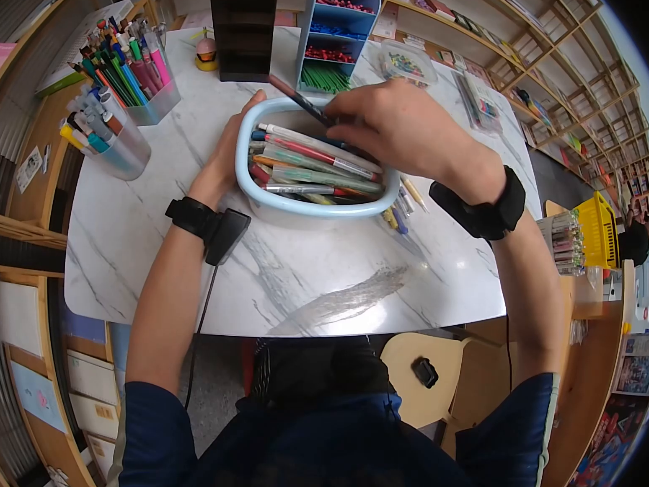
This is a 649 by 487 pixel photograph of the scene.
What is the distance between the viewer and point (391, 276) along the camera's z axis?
0.364 m

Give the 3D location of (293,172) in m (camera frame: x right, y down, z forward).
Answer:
(-0.029, -0.068, 0.240)

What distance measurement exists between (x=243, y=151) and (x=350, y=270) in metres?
0.210

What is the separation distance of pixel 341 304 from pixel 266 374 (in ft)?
0.727

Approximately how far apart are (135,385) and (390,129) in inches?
13.90

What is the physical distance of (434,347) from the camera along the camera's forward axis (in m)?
0.681

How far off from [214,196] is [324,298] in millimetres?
189

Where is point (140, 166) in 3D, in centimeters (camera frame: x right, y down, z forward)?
(-25.6, -11.2, 28.6)

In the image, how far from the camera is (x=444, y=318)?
377 mm

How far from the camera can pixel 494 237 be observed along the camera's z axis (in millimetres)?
180

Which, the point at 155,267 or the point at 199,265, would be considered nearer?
the point at 155,267

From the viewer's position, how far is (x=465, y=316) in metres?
0.387

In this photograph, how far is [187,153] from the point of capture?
31.8 cm

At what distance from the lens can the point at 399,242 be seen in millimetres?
373

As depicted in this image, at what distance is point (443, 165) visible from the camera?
17.0 cm

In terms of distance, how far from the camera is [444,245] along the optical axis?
1.281 ft

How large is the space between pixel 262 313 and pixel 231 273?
0.212 ft

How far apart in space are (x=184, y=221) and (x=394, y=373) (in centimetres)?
64.8

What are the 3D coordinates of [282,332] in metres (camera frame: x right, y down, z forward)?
(-0.053, 0.115, 0.318)
